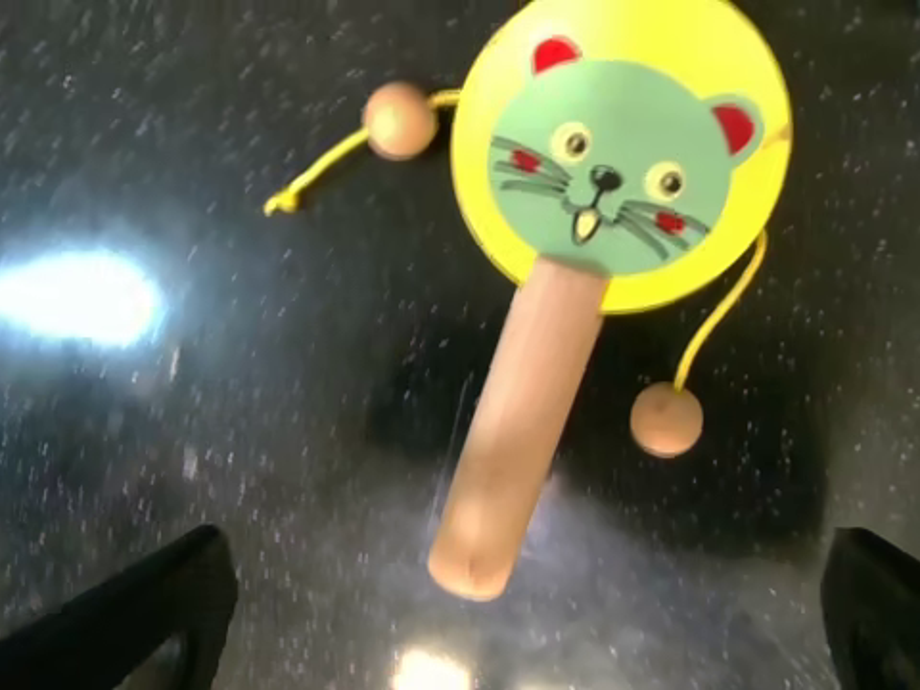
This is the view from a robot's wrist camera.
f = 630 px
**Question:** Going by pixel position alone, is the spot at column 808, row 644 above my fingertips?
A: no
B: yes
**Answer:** A

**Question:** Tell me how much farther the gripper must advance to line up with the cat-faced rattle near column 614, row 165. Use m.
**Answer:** 0.022 m

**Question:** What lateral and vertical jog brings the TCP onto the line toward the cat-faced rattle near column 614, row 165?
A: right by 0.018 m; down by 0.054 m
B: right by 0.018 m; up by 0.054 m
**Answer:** B

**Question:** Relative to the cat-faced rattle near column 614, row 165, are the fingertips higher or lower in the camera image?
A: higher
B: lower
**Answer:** B

